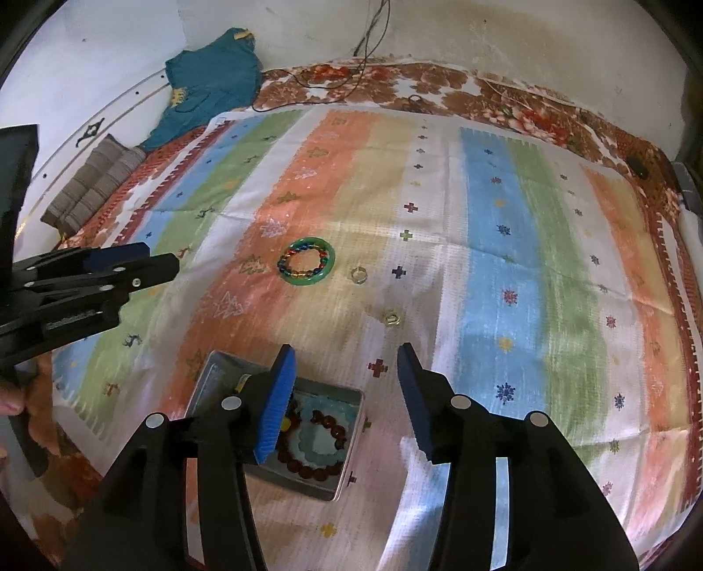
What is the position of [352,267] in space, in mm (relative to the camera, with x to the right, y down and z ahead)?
(2, -24, 326)

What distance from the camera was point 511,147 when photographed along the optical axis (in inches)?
18.33

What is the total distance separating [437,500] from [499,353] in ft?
0.54

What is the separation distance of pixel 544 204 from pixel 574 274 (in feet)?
0.48

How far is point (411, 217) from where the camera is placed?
35.8 cm

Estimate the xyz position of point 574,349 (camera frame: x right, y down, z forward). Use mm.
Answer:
(274, 76, 240)

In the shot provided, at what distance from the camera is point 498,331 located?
0.27 m

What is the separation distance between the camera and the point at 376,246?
33.7 centimetres

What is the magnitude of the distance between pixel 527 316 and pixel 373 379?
0.642 feet

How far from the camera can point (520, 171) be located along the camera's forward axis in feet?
1.37

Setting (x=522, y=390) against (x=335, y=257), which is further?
(x=335, y=257)

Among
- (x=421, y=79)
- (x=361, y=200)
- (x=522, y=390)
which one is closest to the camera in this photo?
(x=522, y=390)

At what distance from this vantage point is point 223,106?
64.9cm

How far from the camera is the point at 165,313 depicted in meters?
0.30

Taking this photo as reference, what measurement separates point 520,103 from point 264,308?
2.768 feet

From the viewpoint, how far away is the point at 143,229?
415 millimetres

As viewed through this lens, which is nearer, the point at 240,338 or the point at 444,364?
the point at 444,364
